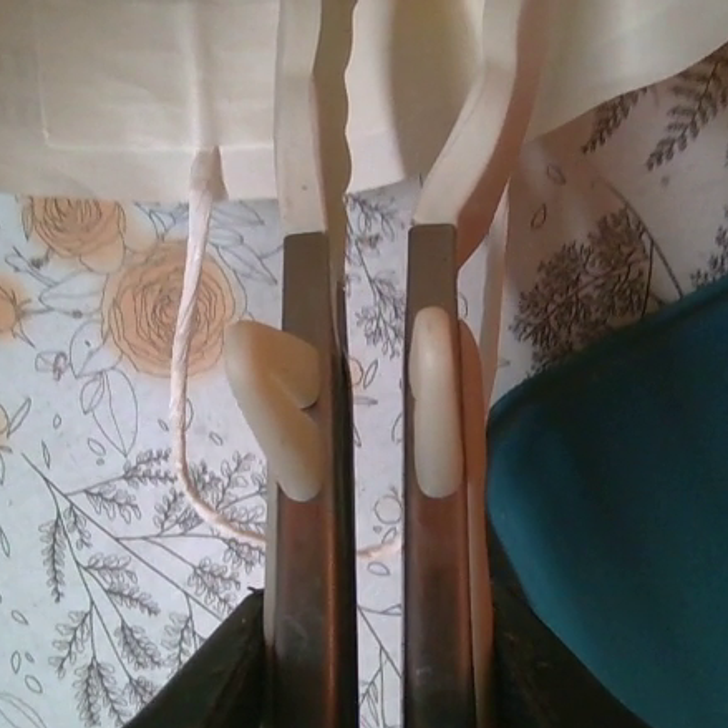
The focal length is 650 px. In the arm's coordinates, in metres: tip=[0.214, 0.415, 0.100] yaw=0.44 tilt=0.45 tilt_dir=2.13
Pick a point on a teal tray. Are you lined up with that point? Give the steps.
Teal tray: at (690, 476)
Going straight down, the gripper lands at: (377, 620)
Error right in the image: about 0.081 m
Error up in the image: about 0.008 m
Image right, in the arm's axes = (cos(yaw), sin(yaw)) = (cos(0.44), sin(0.44)) = (0.905, 0.426)
Image up, in the arm's axes = (-sin(yaw), cos(yaw)) = (-0.426, 0.905)
Move = error right * image right + error up * image up = 0.081 * (0.905, 0.426) + 0.008 * (-0.426, 0.905) = (0.070, 0.042) m
Target = tip + move = (0.214, 0.415) + (0.070, 0.042) = (0.284, 0.457) m
Distance to move = sqrt(0.070^2 + 0.042^2) = 0.082 m
Lined up (within 0.02 m)? 0.082 >= 0.02, so no
